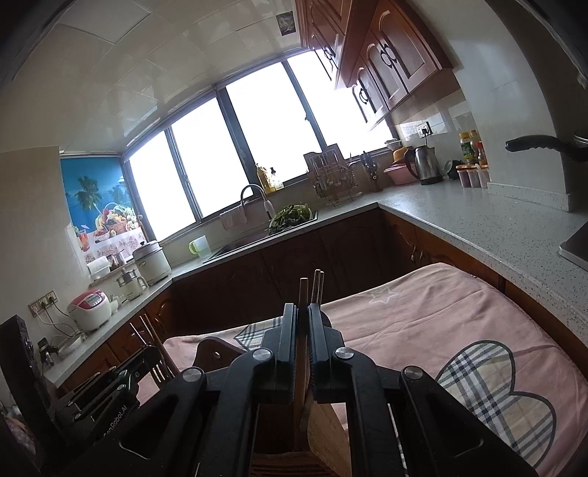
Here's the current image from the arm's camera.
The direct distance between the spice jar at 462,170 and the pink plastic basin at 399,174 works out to 671 mm.
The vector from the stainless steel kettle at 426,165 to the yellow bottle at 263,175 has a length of 1205 mm.
